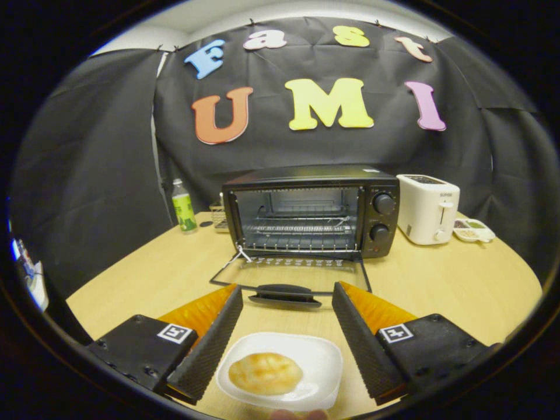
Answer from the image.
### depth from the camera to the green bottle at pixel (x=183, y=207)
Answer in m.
Approx. 0.528 meters.

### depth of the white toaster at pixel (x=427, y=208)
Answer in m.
Approx. 0.318 meters.

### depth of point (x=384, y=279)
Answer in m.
Approx. 0.285 meters.

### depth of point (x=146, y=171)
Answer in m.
Approx. 0.715 meters.

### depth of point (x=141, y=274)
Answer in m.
Approx. 0.326 meters.

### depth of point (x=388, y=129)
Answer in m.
Approx. 0.590 meters.

